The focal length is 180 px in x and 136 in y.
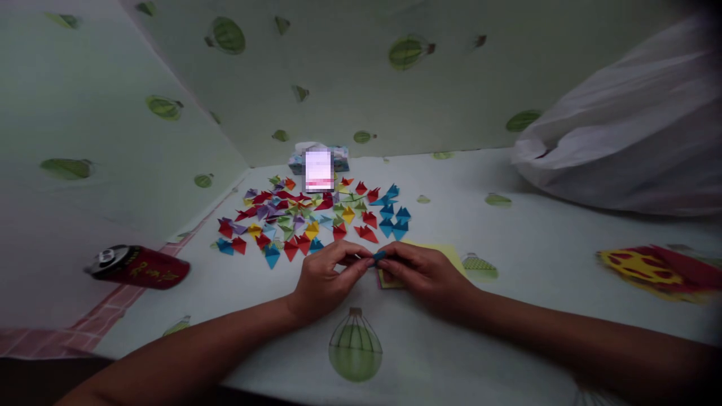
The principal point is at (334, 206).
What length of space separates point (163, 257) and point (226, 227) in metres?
0.12

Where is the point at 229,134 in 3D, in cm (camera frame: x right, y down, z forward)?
(-34.2, -31.1, 57.5)

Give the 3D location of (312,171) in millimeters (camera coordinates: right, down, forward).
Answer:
(-60, -132, 496)

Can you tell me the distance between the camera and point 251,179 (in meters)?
0.59

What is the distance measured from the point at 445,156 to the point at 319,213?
1.390 feet

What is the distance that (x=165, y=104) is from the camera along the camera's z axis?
0.39 metres

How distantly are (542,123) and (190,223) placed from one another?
75.6 centimetres

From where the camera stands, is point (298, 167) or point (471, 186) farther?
point (298, 167)

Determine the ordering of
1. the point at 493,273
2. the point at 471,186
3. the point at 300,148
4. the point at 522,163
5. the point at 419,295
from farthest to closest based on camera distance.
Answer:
the point at 300,148, the point at 471,186, the point at 522,163, the point at 493,273, the point at 419,295

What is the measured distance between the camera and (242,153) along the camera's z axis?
609 millimetres

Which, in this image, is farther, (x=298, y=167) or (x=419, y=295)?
(x=298, y=167)

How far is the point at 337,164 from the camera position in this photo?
493 millimetres

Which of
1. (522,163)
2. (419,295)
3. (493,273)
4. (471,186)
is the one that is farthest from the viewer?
(471,186)

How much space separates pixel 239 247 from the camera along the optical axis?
0.36 meters

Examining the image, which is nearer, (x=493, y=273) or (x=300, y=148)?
(x=493, y=273)

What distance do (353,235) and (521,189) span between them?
0.37 metres

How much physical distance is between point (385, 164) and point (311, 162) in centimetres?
21.5

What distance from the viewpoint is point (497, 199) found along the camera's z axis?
35.0 centimetres

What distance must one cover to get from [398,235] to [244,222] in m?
0.34

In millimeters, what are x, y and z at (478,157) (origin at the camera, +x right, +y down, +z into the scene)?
(392, -176, 473)

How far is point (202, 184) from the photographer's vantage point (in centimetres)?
48.1

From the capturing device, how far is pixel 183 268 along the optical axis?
33.0cm

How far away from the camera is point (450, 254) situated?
0.908 feet
